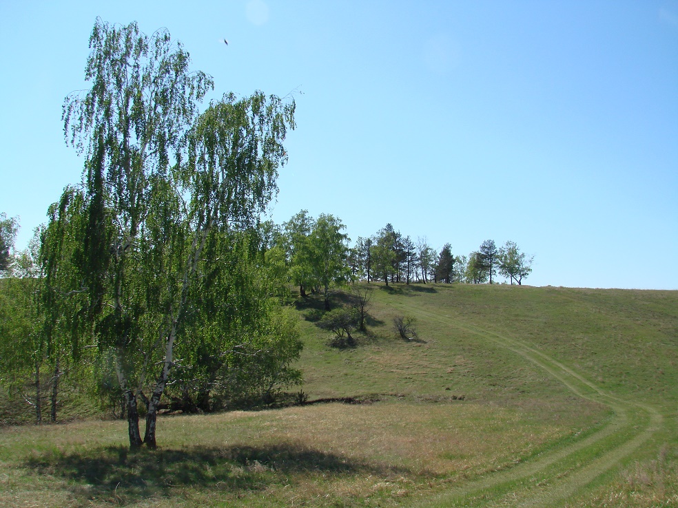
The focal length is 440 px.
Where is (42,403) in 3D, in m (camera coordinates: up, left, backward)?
(-11.99, 23.74, -35.41)

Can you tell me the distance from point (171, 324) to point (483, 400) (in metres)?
27.4

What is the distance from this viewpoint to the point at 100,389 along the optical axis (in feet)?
63.7

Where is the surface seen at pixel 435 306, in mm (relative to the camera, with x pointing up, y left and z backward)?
(-9226, -16824, -77438)

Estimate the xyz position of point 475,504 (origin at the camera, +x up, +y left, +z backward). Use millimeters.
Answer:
(-7178, -3900, -12680)

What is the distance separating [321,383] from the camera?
42.3 m

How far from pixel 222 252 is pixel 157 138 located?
17.5 ft

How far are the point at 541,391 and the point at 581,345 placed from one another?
61.7ft

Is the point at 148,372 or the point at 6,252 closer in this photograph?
the point at 148,372

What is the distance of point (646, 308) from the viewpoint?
238ft

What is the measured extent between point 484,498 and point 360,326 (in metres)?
49.0

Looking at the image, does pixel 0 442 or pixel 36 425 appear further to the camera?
pixel 36 425

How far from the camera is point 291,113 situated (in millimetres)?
20703

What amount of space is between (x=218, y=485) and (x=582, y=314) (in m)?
68.3

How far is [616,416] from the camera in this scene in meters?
29.2

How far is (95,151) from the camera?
16.8 metres

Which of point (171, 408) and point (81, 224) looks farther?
point (171, 408)

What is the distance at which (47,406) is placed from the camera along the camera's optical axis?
114 feet

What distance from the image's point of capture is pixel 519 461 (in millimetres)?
17672

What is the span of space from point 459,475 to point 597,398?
26.8m

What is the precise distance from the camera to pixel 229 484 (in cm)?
1336

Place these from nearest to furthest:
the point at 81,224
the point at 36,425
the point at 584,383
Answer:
1. the point at 81,224
2. the point at 36,425
3. the point at 584,383

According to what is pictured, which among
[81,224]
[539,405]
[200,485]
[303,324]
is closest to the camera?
[200,485]
